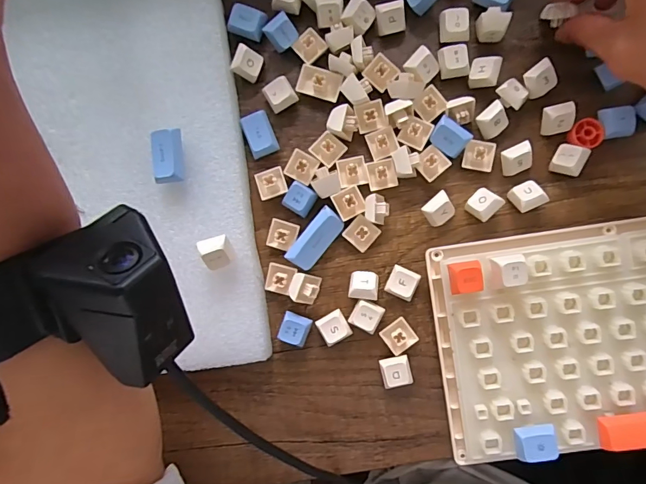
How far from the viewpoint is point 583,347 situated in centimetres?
23.8

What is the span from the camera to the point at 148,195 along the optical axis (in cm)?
26.7

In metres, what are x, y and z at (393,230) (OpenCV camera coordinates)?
(0.046, -0.008, 0.270)

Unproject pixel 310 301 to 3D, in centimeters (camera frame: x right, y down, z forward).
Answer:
(-0.8, 3.7, 26.4)

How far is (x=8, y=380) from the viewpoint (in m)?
0.15

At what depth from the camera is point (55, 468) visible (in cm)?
17.6

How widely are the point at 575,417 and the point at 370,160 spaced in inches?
7.75

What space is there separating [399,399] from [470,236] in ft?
0.37

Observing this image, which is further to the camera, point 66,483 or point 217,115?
point 217,115

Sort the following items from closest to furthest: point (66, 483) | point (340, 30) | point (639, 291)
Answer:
point (66, 483), point (639, 291), point (340, 30)

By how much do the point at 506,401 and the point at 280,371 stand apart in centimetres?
14.0

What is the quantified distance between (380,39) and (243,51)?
9.0cm

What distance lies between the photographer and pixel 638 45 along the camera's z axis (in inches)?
7.76

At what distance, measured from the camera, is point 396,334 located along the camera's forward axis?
0.847 ft

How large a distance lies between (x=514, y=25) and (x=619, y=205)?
133 millimetres

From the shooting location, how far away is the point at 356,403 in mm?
270

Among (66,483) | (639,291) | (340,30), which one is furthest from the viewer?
(340,30)

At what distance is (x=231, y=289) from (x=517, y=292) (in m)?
0.17

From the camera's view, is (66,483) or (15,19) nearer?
(66,483)

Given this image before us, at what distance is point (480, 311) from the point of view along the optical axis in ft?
0.79

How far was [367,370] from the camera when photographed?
270mm

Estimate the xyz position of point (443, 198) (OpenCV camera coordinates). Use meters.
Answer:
(0.074, -0.027, 0.254)
